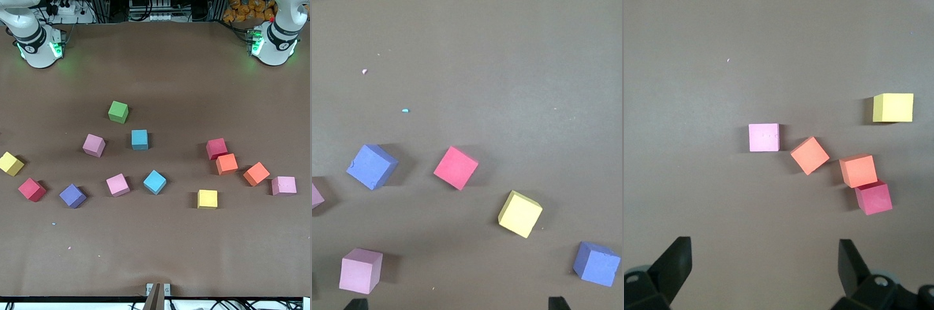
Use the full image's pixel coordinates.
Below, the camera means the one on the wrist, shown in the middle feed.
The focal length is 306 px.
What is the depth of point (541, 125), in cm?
58.9
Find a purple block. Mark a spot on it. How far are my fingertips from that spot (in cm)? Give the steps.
Where the fingertips would meet: at (459, 302), depth ≈ 16.4 cm
Purple block: at (597, 263), depth ≈ 56.2 cm
Forward = object depth - fingertip depth = 56.2 - 16.4 = 39.8 cm
Right of the fingertips ≈ 22.8 cm
Down from the fingertips ≈ 7.6 cm
Straight-line distance = √(forward² + right² + down²) = √(39.8² + 22.8² + 7.6²) = 46.5 cm
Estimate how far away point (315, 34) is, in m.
0.580
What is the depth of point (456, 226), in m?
0.622
